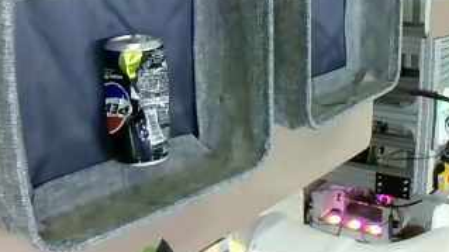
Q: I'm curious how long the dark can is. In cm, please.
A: 11.4
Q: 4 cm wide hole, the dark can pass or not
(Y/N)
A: N
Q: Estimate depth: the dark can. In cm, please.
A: 42.3
